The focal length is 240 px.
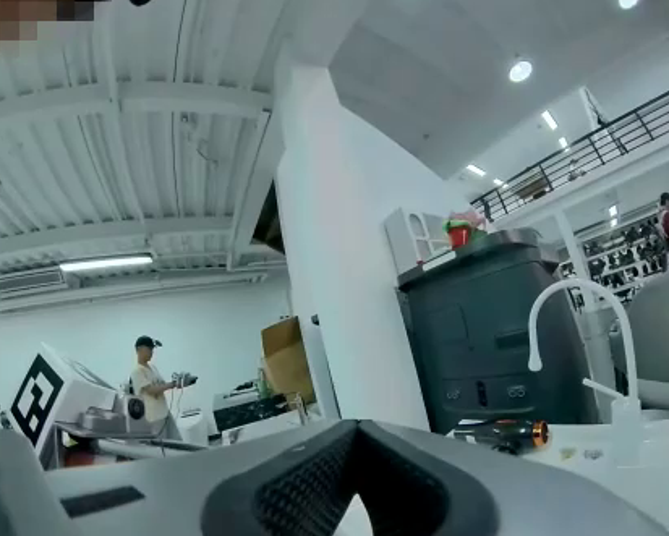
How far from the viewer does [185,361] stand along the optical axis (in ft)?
12.54

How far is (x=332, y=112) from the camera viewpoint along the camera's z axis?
1.21 m

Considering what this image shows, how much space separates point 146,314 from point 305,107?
178.30 inches

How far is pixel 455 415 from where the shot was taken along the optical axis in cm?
74.1

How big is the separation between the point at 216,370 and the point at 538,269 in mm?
4636

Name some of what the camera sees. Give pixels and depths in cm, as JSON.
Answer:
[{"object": "hair dryer", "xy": [507, 436], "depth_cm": 39.1}]

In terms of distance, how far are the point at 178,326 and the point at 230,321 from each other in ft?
3.12

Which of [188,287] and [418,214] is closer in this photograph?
[418,214]

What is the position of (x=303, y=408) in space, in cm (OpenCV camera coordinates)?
(-17.2, 71.4, 113.2)

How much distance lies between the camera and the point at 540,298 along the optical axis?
1.343 ft

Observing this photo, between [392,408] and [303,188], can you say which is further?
[303,188]

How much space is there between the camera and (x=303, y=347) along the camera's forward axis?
1940mm

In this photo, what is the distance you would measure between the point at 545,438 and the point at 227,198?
3.35 metres

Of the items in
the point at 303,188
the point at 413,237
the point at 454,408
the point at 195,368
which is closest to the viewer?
the point at 454,408

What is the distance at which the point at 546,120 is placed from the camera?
4.02 metres

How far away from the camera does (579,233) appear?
3.62 m

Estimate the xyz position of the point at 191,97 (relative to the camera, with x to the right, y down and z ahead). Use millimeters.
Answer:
(-1013, -1206, 1477)

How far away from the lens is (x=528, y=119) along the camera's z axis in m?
4.23
